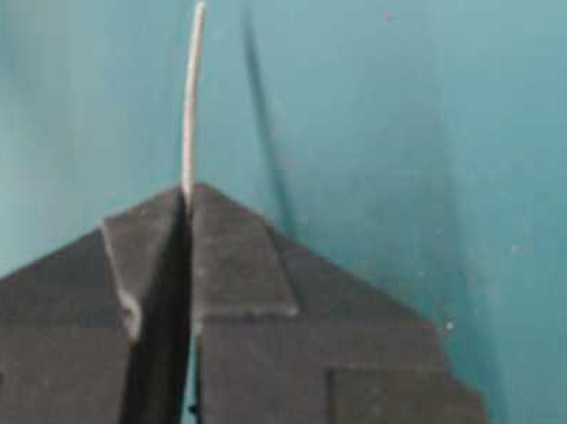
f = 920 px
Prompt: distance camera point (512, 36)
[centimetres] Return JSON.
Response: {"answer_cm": 20}

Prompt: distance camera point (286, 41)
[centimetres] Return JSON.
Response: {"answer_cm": 20}

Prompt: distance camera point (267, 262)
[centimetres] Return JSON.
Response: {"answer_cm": 11}

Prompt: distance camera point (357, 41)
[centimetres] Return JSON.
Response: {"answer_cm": 20}

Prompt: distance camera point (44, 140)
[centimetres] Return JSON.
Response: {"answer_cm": 19}

